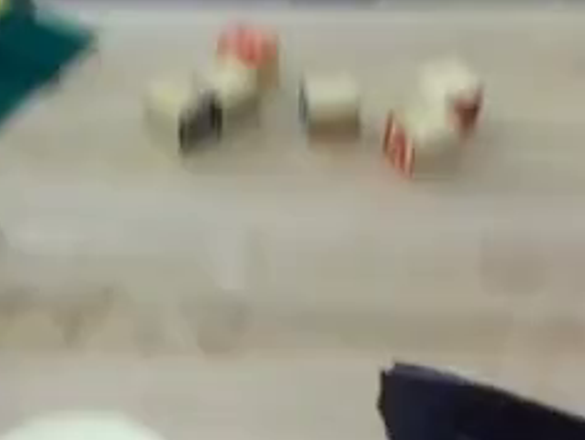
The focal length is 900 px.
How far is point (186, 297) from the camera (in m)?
0.481
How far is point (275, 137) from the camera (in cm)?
55.4
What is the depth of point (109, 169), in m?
0.542
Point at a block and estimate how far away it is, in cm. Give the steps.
Position in the image: (183, 105)
Endpoints: (146, 114), (223, 114)
Apparent span = 223 - 146 = 77 px
Actual span ≈ 4.6 cm
Distance from the camera = focal length · actual span / apparent span = 900 · 4.6 / 77 = 53.8 cm
